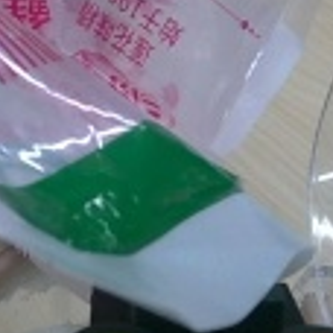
Prompt: Estimate the distance from the camera to the spot at pixel (156, 51). Answer in cm. Answer in JSON.
Response: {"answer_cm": 15.1}

Prompt: Estimate the distance from the camera to the spot at pixel (270, 115). Answer in cm. Answer in JSON.
Response: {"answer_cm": 35.9}

Prompt: Estimate the distance from the camera to the spot at pixel (106, 188). Answer in cm. Answer in JSON.
Response: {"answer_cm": 8.5}

Prompt: Estimate the distance from the camera to the spot at pixel (167, 328). Answer in cm. Answer in JSON.
Response: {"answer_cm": 8.3}

Prompt: Estimate the distance from the camera to the spot at pixel (255, 133). Answer in cm. Answer in JSON.
Response: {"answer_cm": 34.6}

Prompt: Estimate the distance from the camera to the spot at pixel (30, 191). Answer in cm. Answer in JSON.
Response: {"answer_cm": 8.4}

